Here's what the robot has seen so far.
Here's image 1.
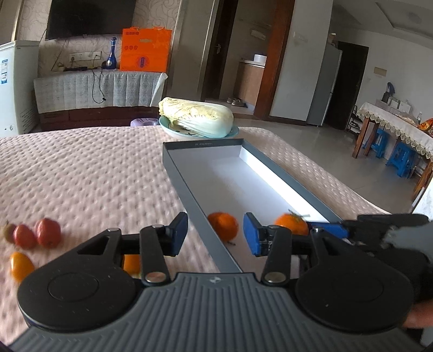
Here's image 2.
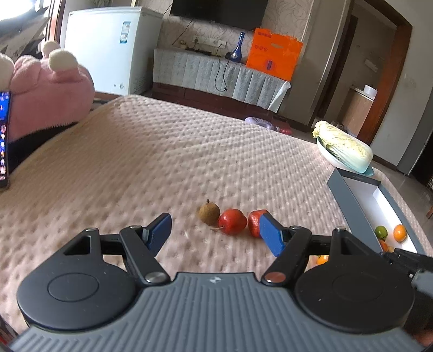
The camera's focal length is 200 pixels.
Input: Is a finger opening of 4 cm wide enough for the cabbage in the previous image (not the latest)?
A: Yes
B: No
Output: B
